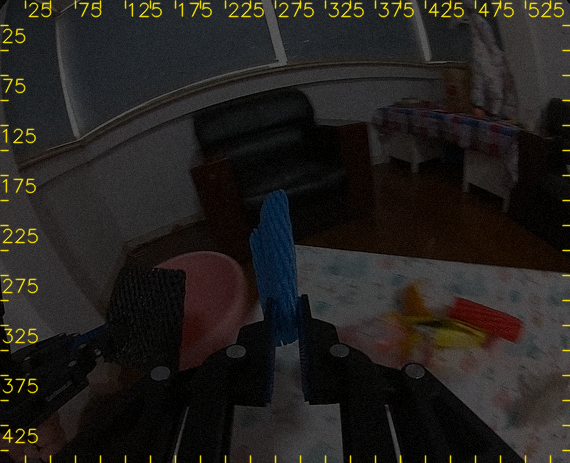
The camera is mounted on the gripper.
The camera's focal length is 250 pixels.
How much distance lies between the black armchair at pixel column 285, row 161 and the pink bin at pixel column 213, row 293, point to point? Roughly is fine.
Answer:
That's roughly 1122 millimeters.
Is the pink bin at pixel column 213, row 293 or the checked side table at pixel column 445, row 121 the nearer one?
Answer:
The pink bin, I think.
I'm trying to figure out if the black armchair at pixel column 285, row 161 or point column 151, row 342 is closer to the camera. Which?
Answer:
Point column 151, row 342 is closest.
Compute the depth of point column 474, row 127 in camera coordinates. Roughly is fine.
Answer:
I'd say 1051 millimeters.
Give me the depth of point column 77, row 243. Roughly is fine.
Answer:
1052 millimeters from the camera.
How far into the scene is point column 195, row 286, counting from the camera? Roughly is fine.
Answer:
It's roughly 430 millimeters from the lens.
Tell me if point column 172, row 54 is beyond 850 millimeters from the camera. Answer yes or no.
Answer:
Yes
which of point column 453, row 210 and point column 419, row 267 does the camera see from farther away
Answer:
Point column 453, row 210 lies farther out.
